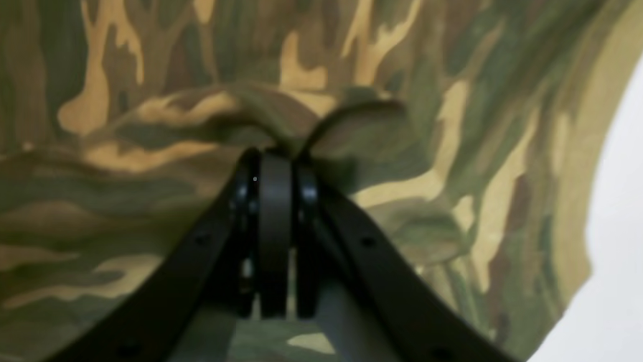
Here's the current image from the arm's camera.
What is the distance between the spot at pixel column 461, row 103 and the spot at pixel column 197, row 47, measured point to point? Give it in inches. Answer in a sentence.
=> It's about 3.8 inches.
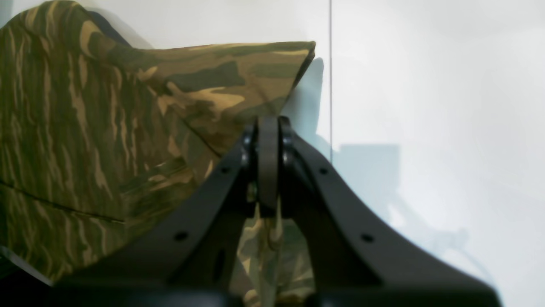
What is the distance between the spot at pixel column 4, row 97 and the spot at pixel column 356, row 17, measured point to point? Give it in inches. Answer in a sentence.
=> It's about 19.1 inches.
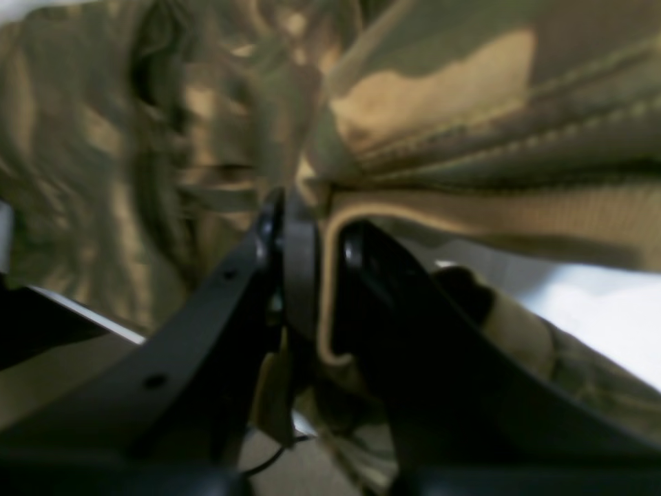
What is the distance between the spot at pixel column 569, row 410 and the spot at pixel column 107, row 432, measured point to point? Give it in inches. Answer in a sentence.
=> It's about 2.4 inches.
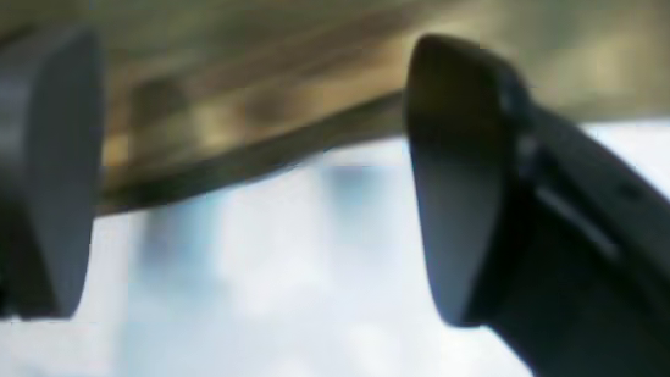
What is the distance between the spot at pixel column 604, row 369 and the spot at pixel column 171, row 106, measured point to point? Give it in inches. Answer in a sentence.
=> It's about 4.6 inches.
